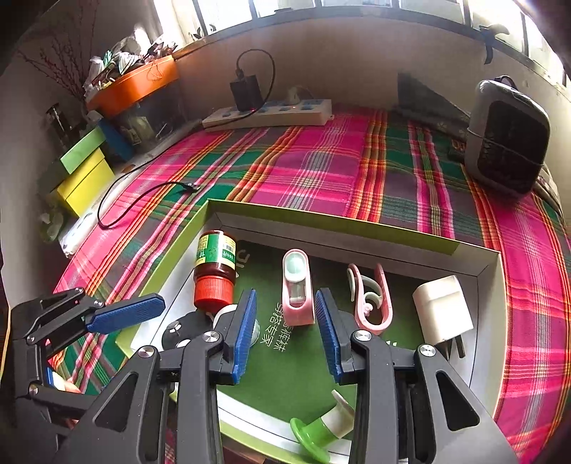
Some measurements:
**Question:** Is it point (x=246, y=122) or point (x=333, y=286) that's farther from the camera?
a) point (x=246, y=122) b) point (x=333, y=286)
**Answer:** a

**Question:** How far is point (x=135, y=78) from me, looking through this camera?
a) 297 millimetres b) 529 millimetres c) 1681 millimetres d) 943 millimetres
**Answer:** a

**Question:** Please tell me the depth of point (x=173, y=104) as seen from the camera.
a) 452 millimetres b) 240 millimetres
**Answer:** a

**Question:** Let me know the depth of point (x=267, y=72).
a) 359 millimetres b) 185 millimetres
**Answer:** a

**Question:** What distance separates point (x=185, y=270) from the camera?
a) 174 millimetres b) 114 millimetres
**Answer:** a

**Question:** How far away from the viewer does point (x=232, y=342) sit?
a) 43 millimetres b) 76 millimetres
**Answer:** b

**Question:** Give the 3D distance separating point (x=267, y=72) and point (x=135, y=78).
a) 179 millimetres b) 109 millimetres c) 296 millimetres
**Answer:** c

